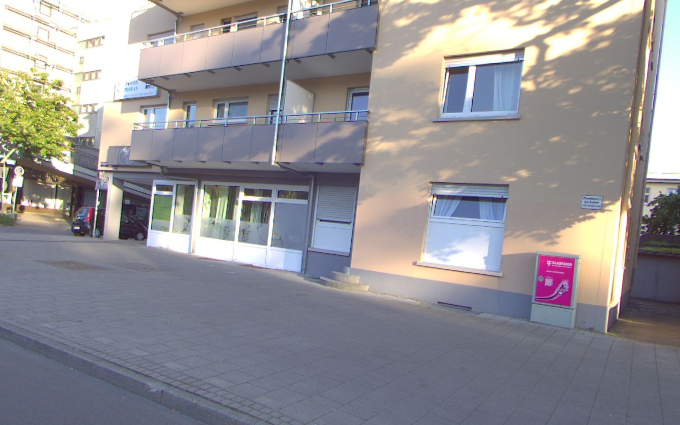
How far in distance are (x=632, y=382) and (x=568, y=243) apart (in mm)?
3953

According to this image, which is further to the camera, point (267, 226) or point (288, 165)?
point (267, 226)

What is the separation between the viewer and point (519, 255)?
10.1 meters

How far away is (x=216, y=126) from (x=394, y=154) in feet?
26.1

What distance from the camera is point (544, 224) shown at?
389 inches

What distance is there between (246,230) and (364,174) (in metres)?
5.88

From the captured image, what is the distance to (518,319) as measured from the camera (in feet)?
32.0

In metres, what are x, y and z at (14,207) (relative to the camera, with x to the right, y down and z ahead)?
(-27.61, -0.40, 40.62)

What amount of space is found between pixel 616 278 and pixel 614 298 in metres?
0.38

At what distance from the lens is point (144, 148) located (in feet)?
55.1

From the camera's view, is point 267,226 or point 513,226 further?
point 267,226

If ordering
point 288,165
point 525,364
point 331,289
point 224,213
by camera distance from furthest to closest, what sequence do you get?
point 224,213 → point 288,165 → point 331,289 → point 525,364

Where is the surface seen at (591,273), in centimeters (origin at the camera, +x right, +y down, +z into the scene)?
(478, 112, 934)

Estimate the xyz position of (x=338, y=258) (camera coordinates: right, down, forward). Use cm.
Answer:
(-6, 128, 1404)

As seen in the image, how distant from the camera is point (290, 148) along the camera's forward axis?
13.4 metres

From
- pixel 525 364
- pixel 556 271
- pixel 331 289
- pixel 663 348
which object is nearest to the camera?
pixel 525 364

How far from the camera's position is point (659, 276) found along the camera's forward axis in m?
25.3

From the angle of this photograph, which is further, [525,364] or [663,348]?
[663,348]

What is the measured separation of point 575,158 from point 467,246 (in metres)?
2.69

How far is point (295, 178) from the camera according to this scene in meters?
15.1

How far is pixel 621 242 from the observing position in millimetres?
9650

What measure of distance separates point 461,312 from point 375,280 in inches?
91.1

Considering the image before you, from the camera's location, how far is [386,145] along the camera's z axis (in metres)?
12.0
